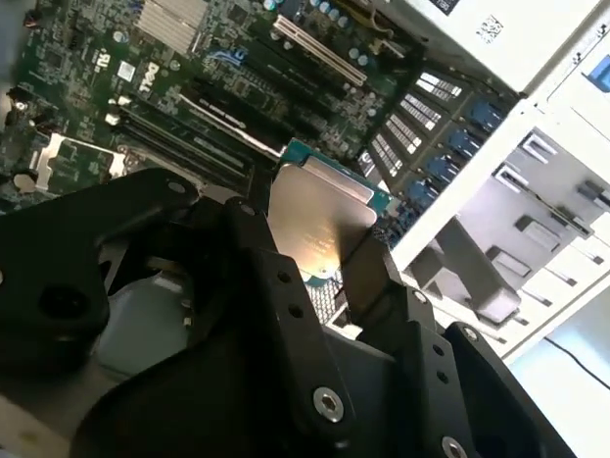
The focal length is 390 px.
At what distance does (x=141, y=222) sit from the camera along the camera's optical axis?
3.48 inches

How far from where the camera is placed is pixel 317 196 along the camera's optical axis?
14.1 cm

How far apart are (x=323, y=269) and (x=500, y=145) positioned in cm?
13.1

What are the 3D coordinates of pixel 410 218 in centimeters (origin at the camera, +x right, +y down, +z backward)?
(7.2, -0.7, -26.5)

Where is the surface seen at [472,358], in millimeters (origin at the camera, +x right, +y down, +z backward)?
(46, 35, -105)

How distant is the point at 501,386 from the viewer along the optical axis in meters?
0.10

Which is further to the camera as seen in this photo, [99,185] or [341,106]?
[341,106]

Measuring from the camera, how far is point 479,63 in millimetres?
200

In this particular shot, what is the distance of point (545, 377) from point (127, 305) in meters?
0.61

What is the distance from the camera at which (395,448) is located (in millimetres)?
69

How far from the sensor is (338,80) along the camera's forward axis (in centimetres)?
33.3

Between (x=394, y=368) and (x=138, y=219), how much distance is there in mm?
68

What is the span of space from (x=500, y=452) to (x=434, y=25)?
0.18 metres

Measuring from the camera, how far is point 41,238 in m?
0.07

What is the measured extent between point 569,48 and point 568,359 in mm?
565

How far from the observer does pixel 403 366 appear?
0.09 metres

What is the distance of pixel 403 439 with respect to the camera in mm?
70

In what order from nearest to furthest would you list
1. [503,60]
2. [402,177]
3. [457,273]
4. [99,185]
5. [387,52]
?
[99,185] → [503,60] → [402,177] → [387,52] → [457,273]

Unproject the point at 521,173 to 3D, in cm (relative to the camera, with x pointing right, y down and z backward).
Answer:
(22.6, -5.8, -40.3)

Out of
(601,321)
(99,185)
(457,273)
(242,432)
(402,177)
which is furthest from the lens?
(601,321)

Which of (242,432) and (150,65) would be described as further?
(150,65)

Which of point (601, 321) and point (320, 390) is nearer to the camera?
point (320, 390)

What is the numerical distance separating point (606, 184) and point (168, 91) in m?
0.45
